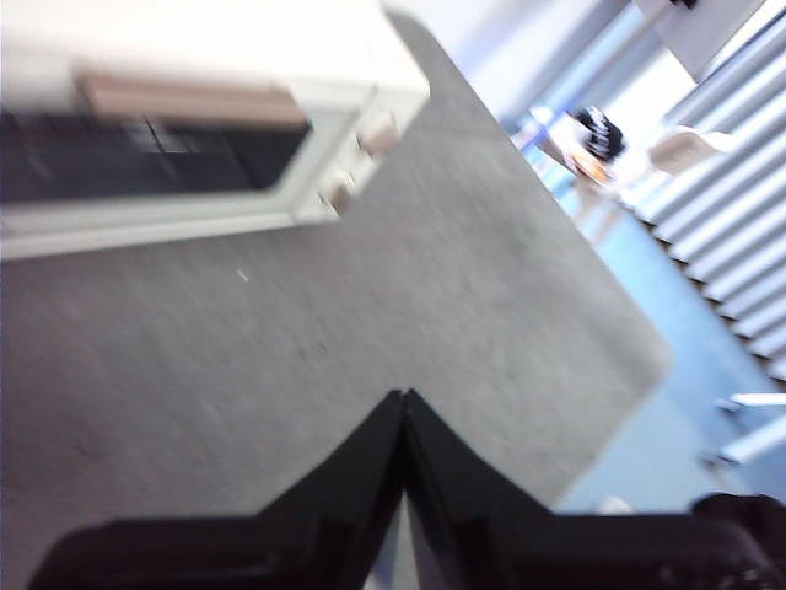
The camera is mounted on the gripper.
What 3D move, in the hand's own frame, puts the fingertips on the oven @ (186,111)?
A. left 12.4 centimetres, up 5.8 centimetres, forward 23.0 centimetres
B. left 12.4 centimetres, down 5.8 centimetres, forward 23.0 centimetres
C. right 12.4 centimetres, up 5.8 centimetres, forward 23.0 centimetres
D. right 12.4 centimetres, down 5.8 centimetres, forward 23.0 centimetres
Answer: A
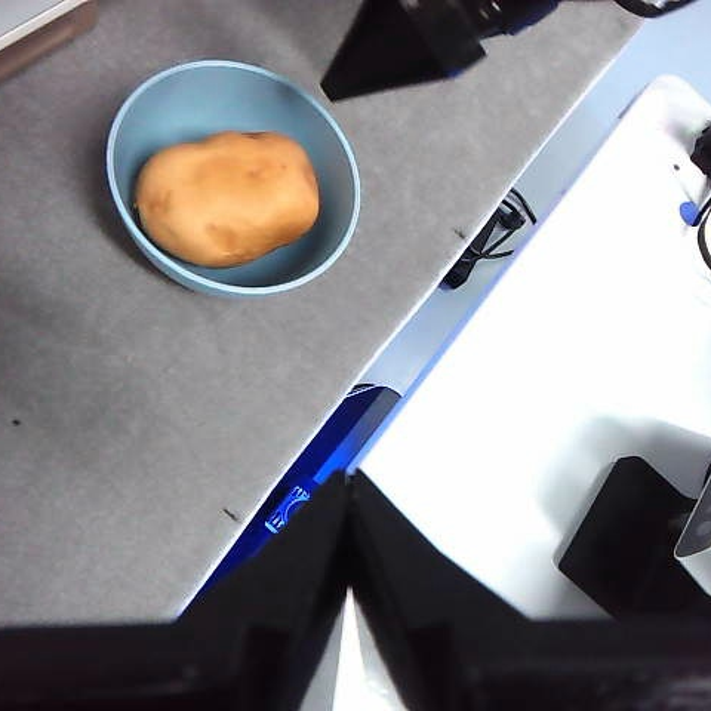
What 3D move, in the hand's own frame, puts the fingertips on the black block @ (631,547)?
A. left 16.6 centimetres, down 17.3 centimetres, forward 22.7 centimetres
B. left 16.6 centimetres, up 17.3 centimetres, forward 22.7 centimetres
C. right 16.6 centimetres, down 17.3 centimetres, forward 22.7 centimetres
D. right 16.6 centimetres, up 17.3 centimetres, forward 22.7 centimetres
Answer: C
